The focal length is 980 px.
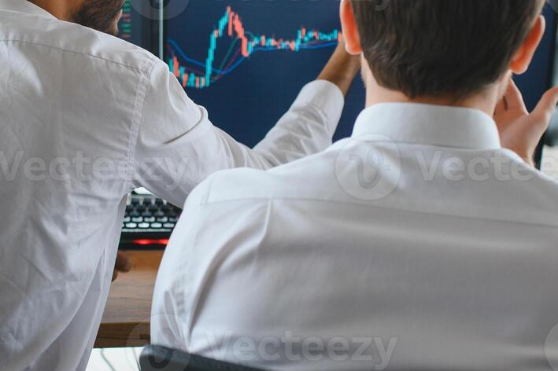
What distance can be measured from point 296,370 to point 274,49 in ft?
3.17

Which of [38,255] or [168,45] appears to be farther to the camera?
[168,45]

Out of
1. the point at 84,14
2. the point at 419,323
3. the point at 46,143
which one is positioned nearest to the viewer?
the point at 419,323

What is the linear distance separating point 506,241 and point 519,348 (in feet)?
0.32

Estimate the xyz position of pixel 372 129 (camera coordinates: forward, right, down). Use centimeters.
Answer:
(104, 10, -6)

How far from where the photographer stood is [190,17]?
5.85 ft

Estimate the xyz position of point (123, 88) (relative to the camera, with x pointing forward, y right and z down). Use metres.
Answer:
(1.22, -0.19, -0.12)

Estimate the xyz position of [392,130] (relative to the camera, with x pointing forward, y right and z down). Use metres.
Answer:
(1.03, 0.12, -0.06)

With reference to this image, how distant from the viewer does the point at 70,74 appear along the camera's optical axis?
3.89 feet

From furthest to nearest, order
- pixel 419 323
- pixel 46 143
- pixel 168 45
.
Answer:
pixel 168 45 > pixel 46 143 > pixel 419 323

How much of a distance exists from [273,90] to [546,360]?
39.8 inches

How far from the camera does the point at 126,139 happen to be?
124cm

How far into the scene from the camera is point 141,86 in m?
1.23

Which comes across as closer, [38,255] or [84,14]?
[38,255]

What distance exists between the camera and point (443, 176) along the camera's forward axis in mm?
958

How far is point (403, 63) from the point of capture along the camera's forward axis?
3.33 feet

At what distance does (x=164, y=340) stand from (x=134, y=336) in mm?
368

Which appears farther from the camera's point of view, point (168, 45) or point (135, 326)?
point (168, 45)

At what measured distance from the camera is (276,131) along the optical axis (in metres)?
1.59

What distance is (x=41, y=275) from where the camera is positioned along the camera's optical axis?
117 centimetres

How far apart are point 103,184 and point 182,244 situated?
0.27 m

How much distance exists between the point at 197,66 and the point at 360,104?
1.02 ft

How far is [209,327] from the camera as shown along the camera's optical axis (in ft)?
3.21
